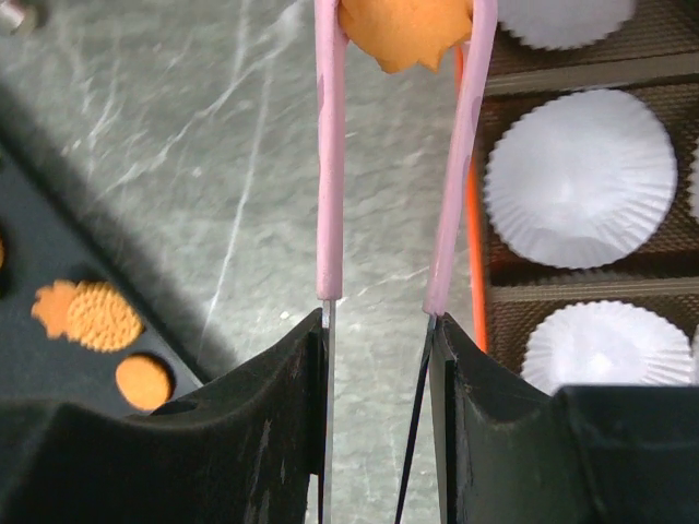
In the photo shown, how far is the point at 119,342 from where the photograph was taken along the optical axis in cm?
34.9

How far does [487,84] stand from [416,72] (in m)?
0.06

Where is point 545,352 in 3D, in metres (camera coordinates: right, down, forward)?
(0.121, 0.056, 0.281)

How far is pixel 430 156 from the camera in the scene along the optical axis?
27.4 cm

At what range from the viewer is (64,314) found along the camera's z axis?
0.35 metres

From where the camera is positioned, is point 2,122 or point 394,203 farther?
point 2,122

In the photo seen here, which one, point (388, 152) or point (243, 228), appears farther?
point (243, 228)

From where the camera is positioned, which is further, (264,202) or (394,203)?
(264,202)

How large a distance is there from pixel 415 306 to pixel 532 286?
87 millimetres

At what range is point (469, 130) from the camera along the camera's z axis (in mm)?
123

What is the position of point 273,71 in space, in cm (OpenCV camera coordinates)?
(-4.4, -11.1, 28.2)

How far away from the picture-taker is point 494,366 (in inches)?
3.65

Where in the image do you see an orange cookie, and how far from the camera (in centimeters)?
[405,31], 12.6 centimeters

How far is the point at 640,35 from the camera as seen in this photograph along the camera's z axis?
0.21 m

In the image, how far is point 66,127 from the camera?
326mm

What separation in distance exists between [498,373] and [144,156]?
0.964ft

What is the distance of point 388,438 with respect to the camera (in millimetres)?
339
